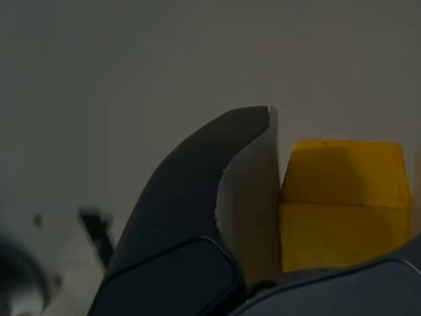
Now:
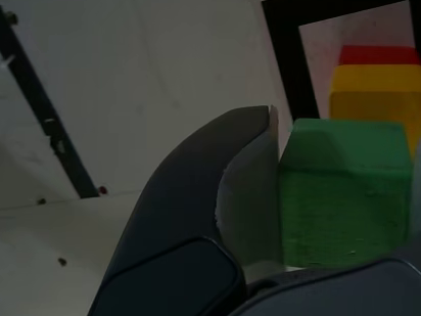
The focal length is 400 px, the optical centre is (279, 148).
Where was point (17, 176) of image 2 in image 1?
[80, 314]
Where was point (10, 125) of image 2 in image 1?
[84, 284]
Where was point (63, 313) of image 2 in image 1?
out of view
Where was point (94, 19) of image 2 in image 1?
hidden
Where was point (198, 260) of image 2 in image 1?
on the gripper
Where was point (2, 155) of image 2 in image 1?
[70, 299]
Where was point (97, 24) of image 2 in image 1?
hidden
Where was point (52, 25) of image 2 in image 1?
hidden
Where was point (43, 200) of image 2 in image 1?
out of view
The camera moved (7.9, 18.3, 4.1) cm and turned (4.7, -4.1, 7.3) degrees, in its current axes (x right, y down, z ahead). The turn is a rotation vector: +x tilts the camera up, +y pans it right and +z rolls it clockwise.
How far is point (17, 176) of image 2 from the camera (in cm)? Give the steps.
Match in image 1: (80, 314)
Lens distortion: small
Without the rotation = (80, 314) rotated by (-4.7, 4.1, -7.3) degrees = (132, 371)
Shift in y = 371 − 176 = 195 px
Pixels from centre = 371 − 148 = 223 px
Depth = (focal length × move down − pixels from centre × move ahead) ÷ shift = (400 × 18.3 − 223 × 4.1) ÷ 195 = (7320 − 914.3) ÷ 195 = 6405.7 ÷ 195 = 32.8 cm
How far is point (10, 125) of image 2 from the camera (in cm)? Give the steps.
Match in image 1: (84, 284)
Lens distortion: small
Without the rotation = (84, 284) rotated by (-4.7, 4.1, -7.3) degrees = (133, 339)
Shift in y = 339 − 125 = 214 px
Pixels from centre = 339 − 148 = 191 px
Depth = (focal length × move down − pixels from centre × move ahead) ÷ shift = (400 × 18.3 − 191 × 4.1) ÷ 214 = (7320 − 783.1) ÷ 214 = 6536.9 ÷ 214 = 30.5 cm
